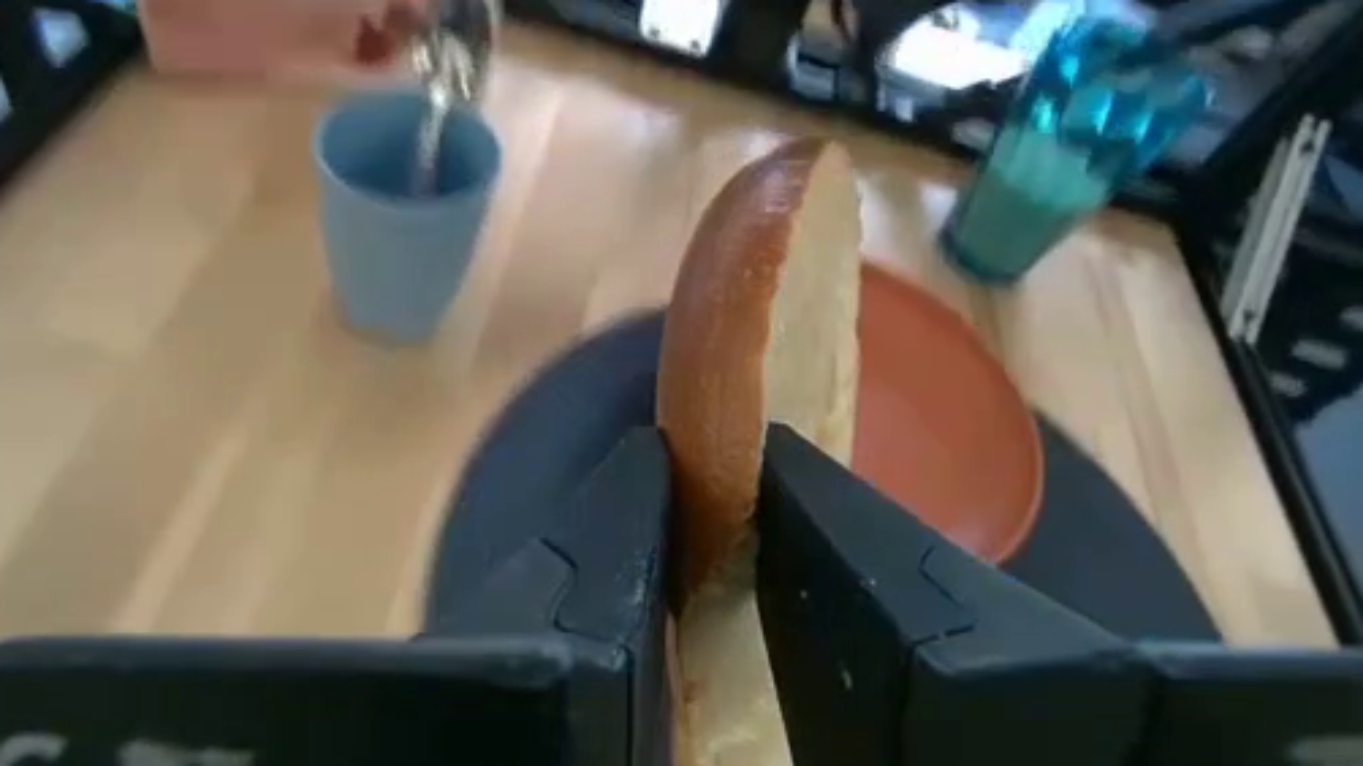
Tell me how long the blue cup at [400, 237] is, end to end. Reply in plain English.
Answer: 0.117 m or so.
Please check if the blue cup at [400, 237]'s width goes beyond 0.1 m. (yes/no)
Answer: no
